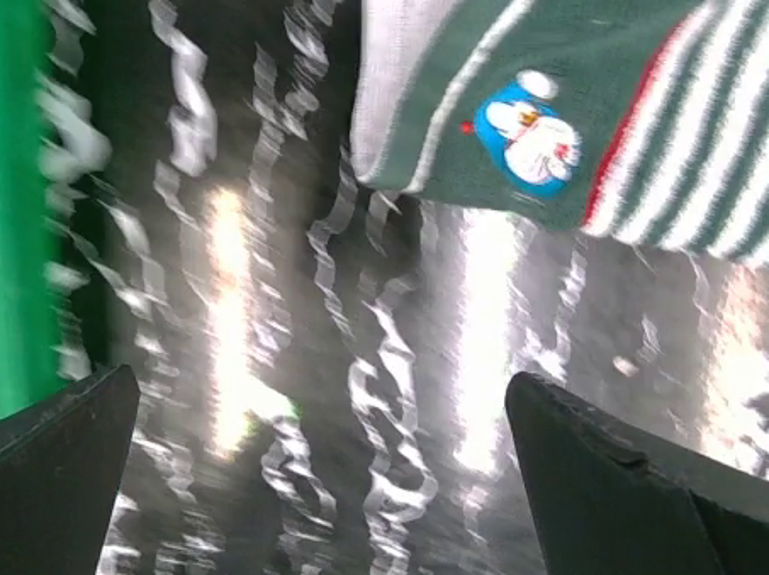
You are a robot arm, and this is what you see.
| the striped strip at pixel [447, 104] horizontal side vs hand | right |
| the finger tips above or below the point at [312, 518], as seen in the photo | above |
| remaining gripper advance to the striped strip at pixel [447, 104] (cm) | 13 |
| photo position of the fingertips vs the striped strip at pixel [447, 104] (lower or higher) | lower |
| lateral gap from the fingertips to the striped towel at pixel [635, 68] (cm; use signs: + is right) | 11 |
